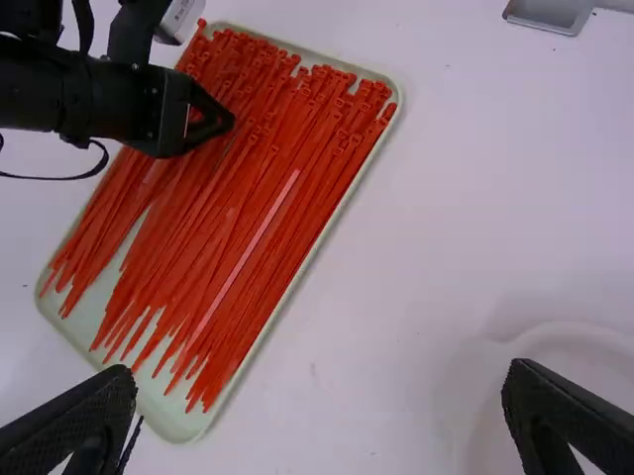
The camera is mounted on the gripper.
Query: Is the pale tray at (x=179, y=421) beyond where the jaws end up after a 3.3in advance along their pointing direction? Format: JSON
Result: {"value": true}
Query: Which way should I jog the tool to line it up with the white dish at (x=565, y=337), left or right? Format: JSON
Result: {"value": "right"}
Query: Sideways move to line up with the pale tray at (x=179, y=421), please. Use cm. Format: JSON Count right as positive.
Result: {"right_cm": -12.3}
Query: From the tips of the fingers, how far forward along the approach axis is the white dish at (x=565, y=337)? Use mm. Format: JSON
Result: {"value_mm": 118}
